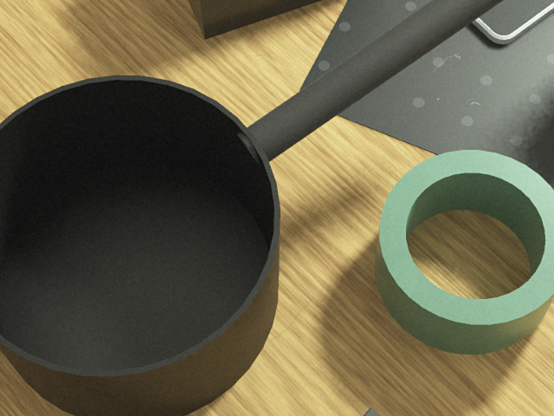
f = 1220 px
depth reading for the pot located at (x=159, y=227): 28.4 inches.
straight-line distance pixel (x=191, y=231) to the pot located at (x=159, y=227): 0.8 inches.
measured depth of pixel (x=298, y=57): 30.5 inches.
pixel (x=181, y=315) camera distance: 27.4 inches.
